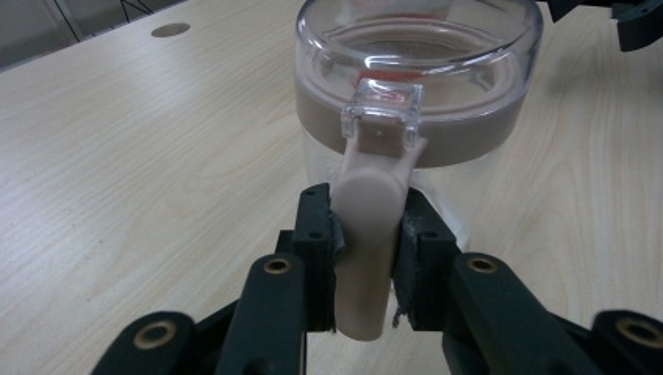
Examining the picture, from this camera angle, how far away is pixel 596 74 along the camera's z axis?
0.970ft

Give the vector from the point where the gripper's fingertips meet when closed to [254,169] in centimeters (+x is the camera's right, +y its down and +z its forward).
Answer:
(-6.1, -2.0, 11.1)

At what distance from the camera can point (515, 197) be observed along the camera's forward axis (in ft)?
0.645

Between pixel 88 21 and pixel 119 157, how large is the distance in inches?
51.50

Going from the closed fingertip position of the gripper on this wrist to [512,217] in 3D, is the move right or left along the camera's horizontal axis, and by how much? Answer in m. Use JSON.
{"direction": "right", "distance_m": 0.090}

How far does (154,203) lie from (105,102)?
0.505 feet

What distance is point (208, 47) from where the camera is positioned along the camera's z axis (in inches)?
14.69

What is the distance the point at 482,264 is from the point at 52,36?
1.489m

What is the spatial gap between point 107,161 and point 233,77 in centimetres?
13.6

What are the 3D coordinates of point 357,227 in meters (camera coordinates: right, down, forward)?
(0.006, 0.009, 0.077)

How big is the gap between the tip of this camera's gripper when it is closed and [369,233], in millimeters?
37

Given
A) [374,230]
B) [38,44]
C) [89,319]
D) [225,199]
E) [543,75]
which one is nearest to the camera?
[374,230]

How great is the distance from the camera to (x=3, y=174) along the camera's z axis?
23.2cm

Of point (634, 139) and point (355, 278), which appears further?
point (634, 139)

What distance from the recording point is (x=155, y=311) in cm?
15.6

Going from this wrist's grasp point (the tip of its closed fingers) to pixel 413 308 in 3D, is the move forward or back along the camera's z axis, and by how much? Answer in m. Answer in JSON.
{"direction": "back", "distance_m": 0.037}

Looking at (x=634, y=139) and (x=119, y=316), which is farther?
(x=634, y=139)

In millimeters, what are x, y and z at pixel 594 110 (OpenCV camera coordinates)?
(201, -59, 257)

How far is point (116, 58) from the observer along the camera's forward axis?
0.362 meters

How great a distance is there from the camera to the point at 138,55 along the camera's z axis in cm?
36.7

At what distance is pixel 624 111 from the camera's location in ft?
0.830

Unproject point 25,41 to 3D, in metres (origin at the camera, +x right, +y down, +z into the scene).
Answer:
(-0.944, -0.453, 1.042)

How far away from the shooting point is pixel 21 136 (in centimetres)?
26.4

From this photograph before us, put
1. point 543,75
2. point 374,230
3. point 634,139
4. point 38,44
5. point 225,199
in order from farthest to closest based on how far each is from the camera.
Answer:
point 38,44, point 543,75, point 634,139, point 225,199, point 374,230

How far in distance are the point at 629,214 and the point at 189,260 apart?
0.238 m

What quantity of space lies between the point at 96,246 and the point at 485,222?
0.214 metres

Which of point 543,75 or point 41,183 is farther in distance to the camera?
point 543,75
